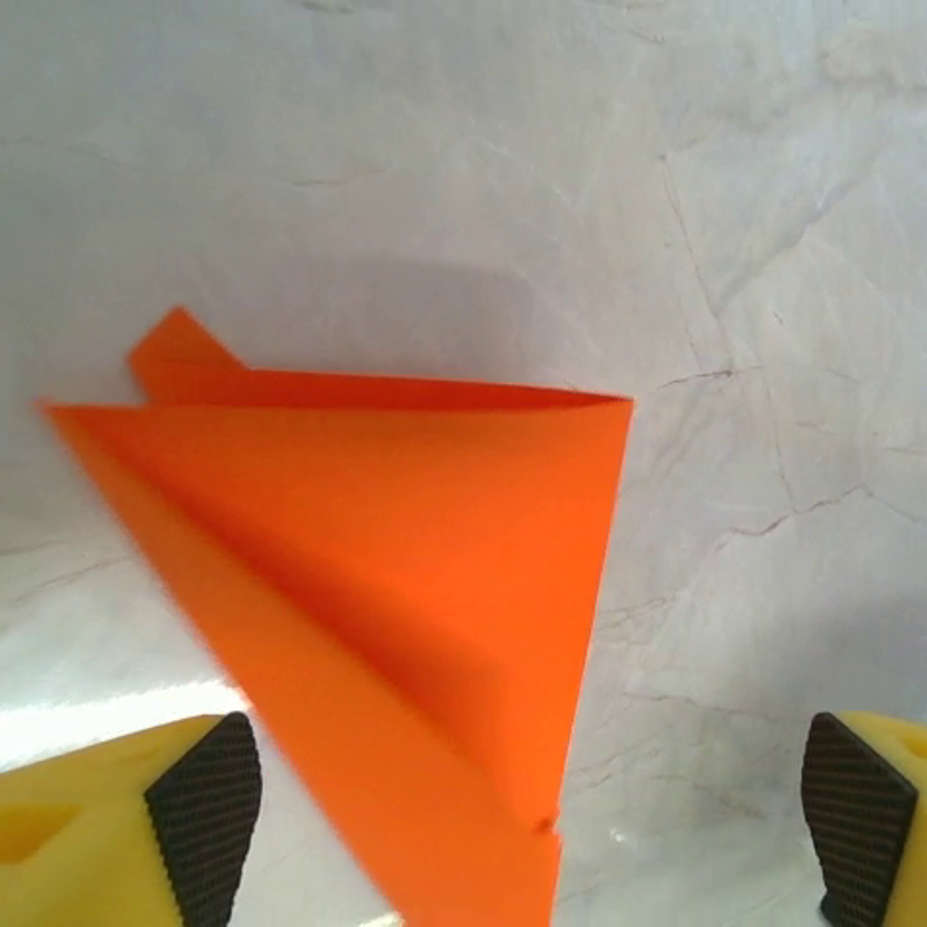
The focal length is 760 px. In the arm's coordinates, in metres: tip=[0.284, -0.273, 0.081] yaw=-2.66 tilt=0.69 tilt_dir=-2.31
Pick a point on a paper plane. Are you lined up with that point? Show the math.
Paper plane: pixel (398, 561)
Where the gripper would land, going straight down: (319, 593)
Error right in the image ~ 0.017 m
Error up in the image ~ 0.004 m
Image right, in the arm's axes = (cos(yaw), sin(yaw)) = (cos(-2.66), sin(-2.66)) = (-0.886, -0.463)
Image up, in the arm's axes = (-sin(yaw), cos(yaw)) = (0.463, -0.886)
Move = error right * image right + error up * image up = 0.017 * (-0.886, -0.463) + 0.004 * (0.463, -0.886) = (-0.013, -0.011) m
Goal = tip + move = (0.284, -0.273) + (-0.013, -0.011) = (0.271, -0.284) m
Length of the move = sqrt((-0.013)**2 + (-0.011)**2) = 0.017 m
Lined up (within 0.02 m)? 0.017 < 0.02, so yes
